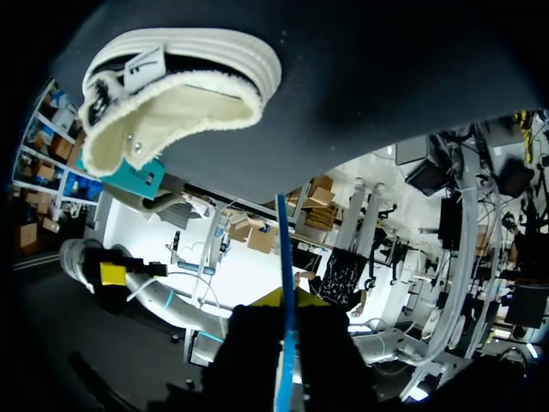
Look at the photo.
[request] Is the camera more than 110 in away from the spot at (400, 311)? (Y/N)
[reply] Y.
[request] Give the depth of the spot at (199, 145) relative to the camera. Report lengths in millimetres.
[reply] 308 mm.
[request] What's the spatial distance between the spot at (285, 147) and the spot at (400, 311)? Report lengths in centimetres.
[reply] 517.7 cm.
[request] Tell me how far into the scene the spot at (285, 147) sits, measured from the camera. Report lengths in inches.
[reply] 9.3 in.
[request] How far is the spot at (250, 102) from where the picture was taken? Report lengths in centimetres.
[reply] 9.9 cm.
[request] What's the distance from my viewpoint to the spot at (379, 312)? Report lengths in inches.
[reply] 139.2 in.
